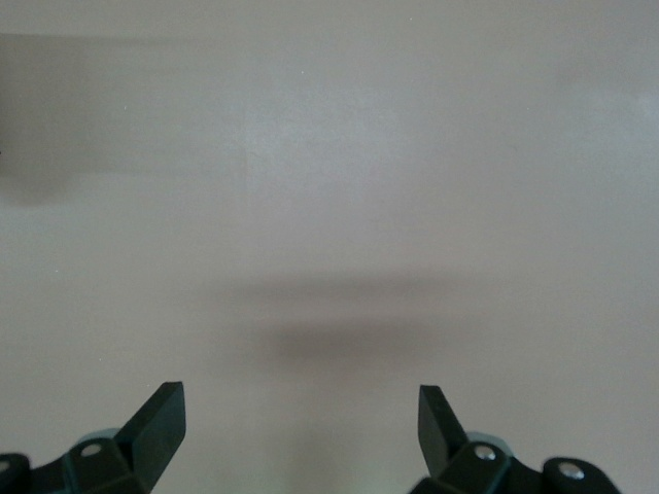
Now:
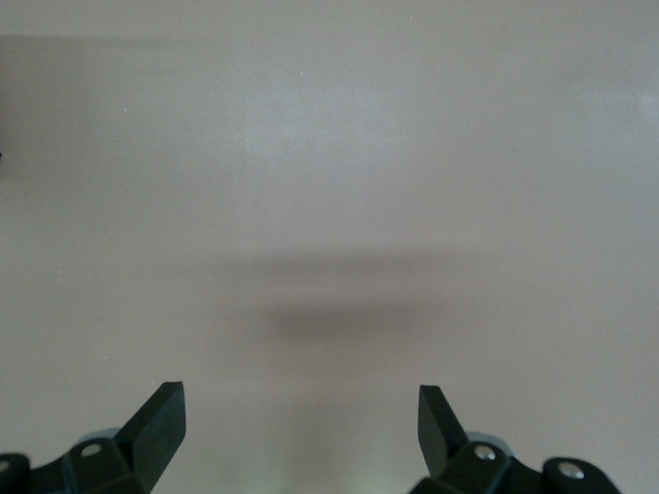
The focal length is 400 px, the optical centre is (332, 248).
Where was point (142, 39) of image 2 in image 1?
[144, 38]
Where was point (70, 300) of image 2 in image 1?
[66, 299]
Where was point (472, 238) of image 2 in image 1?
[473, 237]
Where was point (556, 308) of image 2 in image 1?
[560, 308]
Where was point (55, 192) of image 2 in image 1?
[54, 190]
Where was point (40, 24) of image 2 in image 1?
[44, 23]
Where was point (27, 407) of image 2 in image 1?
[19, 410]
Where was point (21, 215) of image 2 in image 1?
[19, 213]
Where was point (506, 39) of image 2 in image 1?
[504, 39]
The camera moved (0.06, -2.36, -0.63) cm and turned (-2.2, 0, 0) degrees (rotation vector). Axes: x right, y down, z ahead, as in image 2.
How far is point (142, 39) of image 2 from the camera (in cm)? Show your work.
In image 1: (144, 38)
Lens distortion: small
With the camera's turn undone = (144, 38) rotated by (2.2, 0, 0) degrees = (140, 18)
Parallax in y = 18 − 39 = -21 px
Pixels from centre = 18 − 248 = -230 px
Depth = (focal length × move down − pixels from centre × move ahead) / parallax = (400 × (-2.36) − (-230) × (-0.63)) / (-21) = (-944 − 144.9) / (-21) = -1088.9 / (-21) = 51.9 cm
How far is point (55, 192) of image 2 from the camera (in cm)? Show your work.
In image 1: (54, 190)
Lens distortion: small
With the camera's turn undone = (54, 190) rotated by (2.2, 0, 0) degrees = (52, 174)
Parallax in y = 174 − 192 = -18 px
Pixels from centre = 174 − 248 = -74 px
Depth = (focal length × move down − pixels from centre × move ahead) / parallax = (400 × (-2.36) − (-74) × (-0.63)) / (-18) = (-944 − 46.62) / (-18) = -990.62 / (-18) = 55.0 cm
